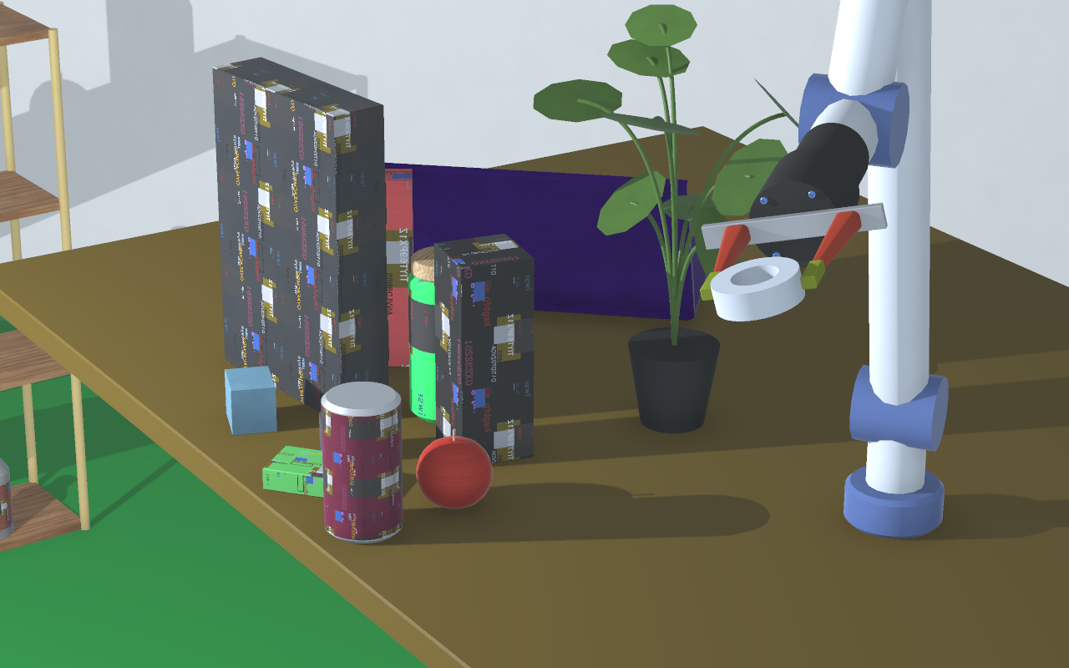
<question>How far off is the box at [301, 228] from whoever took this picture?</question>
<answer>8.0ft</answer>
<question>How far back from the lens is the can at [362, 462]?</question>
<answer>7.2ft</answer>
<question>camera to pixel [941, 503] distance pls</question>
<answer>7.4ft</answer>
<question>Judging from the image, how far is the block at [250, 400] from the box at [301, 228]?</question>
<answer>0.5ft</answer>
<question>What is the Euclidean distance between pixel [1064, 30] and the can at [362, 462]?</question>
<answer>8.6ft</answer>
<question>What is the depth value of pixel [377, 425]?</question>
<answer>7.2ft</answer>
